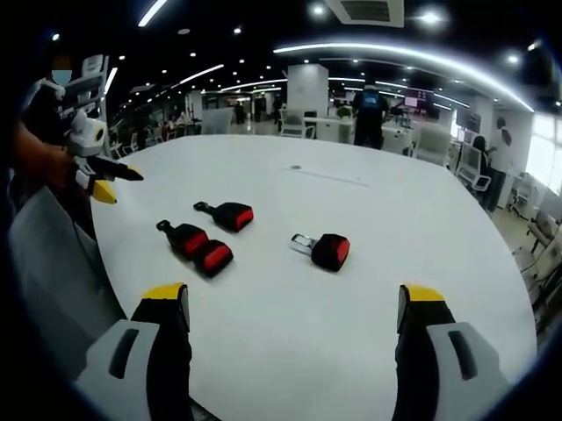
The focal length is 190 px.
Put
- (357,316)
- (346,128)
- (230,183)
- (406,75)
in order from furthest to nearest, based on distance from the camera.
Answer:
(406,75) → (346,128) → (230,183) → (357,316)

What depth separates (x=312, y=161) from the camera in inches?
28.45

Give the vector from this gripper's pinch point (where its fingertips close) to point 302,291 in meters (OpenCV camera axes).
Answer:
(0.016, 0.042, 0.090)

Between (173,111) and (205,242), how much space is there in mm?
6486

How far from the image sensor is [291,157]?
78.5 cm

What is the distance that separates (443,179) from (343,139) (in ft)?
7.675

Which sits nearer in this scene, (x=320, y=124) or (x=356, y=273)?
(x=356, y=273)

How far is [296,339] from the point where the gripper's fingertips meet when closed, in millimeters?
83

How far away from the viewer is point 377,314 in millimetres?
177

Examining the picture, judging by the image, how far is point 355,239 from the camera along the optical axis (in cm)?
30.5

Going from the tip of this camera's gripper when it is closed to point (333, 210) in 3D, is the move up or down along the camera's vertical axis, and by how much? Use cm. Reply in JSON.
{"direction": "up", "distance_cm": 5.7}

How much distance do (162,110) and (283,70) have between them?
4.020 m

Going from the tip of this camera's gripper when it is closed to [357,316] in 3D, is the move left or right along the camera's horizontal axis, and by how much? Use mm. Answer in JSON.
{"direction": "right", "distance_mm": 79}

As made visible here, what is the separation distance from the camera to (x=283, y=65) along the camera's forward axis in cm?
444.1

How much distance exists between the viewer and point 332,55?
372.8 cm

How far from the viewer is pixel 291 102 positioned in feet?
14.805

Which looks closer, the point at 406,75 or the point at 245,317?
the point at 245,317

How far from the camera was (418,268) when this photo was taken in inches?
9.11

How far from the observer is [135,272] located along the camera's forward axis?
8.46 inches

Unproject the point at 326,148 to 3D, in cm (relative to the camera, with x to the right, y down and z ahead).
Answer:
(21.6, -32.9, 97.0)

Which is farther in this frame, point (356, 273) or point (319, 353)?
point (356, 273)

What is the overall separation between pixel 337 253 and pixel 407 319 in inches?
7.03

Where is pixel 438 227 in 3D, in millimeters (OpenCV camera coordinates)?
(350, 44, 322)

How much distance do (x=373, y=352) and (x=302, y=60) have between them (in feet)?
19.602

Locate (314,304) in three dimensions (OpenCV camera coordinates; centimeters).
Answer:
(3.3, 11.4, 19.8)

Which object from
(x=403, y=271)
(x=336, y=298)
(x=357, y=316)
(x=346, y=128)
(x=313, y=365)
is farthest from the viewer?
(x=346, y=128)

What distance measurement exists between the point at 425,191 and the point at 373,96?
230.2cm
